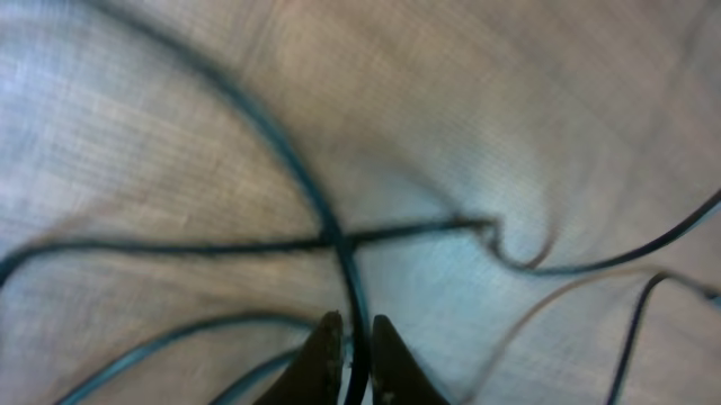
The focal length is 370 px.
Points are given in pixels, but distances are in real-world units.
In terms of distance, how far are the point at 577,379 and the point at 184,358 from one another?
0.199m

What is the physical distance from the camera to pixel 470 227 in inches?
5.49

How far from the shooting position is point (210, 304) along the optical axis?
11.3cm

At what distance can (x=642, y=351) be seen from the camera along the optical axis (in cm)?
21.3

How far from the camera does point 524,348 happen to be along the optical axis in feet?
0.568

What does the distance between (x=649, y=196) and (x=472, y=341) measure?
110 millimetres

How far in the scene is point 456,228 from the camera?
137 millimetres

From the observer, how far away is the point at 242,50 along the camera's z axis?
0.095 metres

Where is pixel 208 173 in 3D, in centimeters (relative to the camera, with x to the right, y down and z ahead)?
(-4.2, -0.8, 10.1)

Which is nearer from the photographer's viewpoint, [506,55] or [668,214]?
[506,55]

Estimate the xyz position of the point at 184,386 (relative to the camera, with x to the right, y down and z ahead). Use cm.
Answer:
(-5.8, 6.0, 11.8)

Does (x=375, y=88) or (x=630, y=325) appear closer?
(x=375, y=88)

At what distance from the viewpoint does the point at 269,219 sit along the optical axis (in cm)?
11.1

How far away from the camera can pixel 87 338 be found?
103 mm

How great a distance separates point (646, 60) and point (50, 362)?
230mm

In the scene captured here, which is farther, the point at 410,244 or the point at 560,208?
the point at 560,208

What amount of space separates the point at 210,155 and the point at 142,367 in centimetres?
7.0
